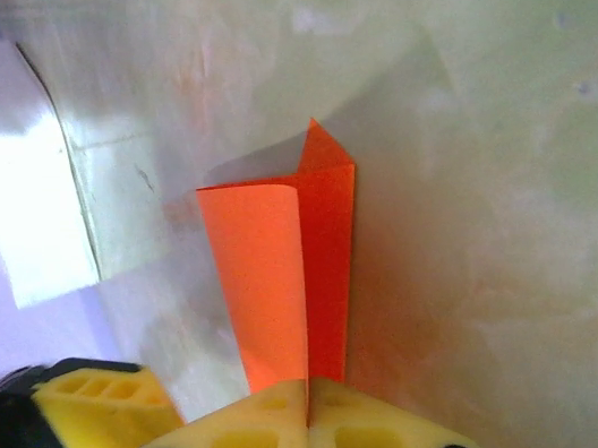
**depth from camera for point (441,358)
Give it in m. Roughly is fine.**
0.09

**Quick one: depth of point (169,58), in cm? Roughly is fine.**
15

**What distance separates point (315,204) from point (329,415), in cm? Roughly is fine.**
4

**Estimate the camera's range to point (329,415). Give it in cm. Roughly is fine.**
7

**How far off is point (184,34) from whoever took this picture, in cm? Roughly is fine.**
14

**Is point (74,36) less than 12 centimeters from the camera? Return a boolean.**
False

